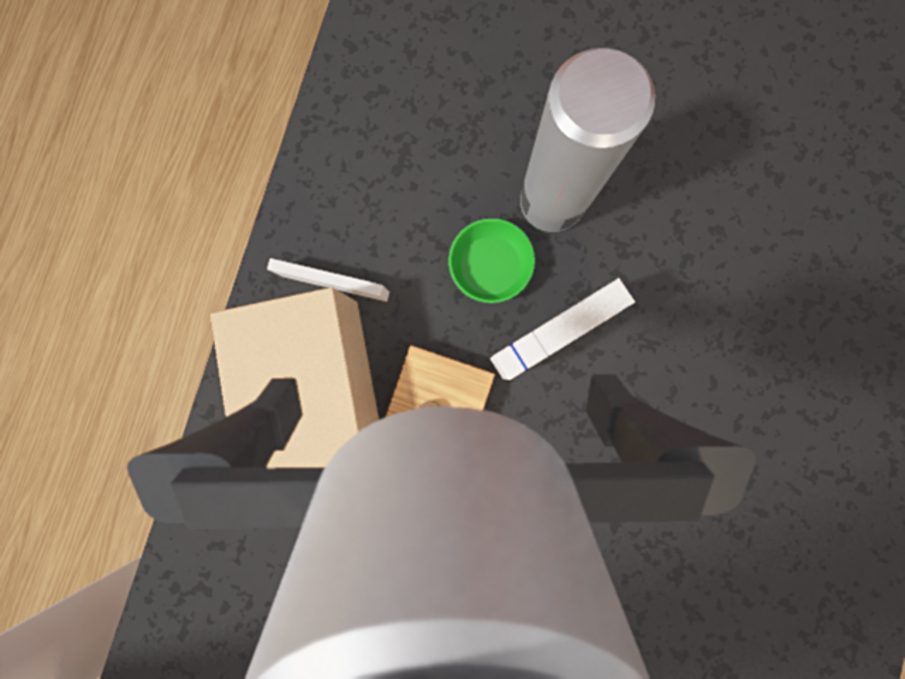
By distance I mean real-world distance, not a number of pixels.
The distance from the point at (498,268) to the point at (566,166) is 11 cm.
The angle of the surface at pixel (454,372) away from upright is 90 deg.
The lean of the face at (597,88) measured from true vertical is 90 deg.
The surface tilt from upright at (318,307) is 90 deg.
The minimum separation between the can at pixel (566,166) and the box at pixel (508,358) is 6 cm.
